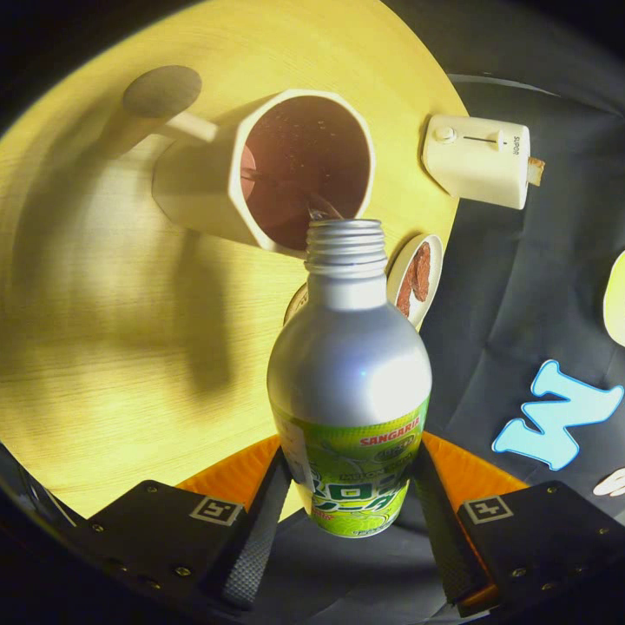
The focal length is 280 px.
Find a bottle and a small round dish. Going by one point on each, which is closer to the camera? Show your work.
Bottle: at (347, 361), depth ≈ 8.3 cm
Small round dish: at (398, 274), depth ≈ 36.8 cm
Compare the depths: 8.3 < 36.8
Closer to the camera: bottle
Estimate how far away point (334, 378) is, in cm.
8.2
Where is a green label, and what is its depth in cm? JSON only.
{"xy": [347, 461], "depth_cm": 9.1}
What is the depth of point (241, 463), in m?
0.10
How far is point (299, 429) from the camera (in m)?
0.09
